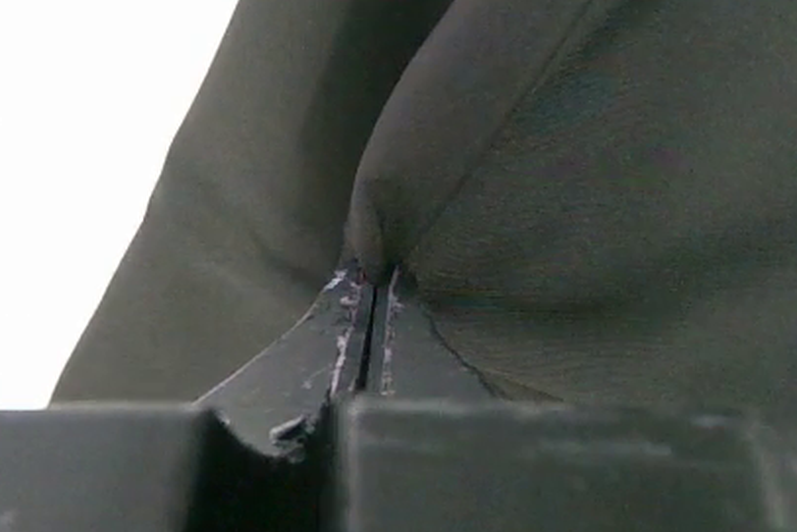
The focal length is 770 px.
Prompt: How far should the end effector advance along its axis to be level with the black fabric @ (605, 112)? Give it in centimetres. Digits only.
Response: 1.5

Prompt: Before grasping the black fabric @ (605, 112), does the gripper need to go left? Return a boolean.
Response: False

